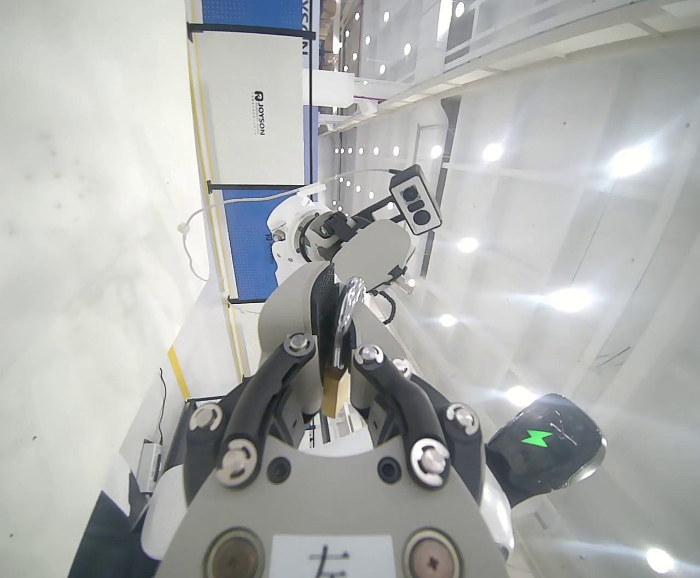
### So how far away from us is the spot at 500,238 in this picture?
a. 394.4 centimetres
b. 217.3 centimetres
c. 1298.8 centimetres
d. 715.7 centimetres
d

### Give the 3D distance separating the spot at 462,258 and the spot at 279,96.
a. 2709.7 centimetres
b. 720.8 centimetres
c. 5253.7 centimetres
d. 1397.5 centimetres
b

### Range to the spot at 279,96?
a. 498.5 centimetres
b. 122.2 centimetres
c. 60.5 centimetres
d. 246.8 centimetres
d

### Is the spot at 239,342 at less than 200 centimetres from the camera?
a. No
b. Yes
a

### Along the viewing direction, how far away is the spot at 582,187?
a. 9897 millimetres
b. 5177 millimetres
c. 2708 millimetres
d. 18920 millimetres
b

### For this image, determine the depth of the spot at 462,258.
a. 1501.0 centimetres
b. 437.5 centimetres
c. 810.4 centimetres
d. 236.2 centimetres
c

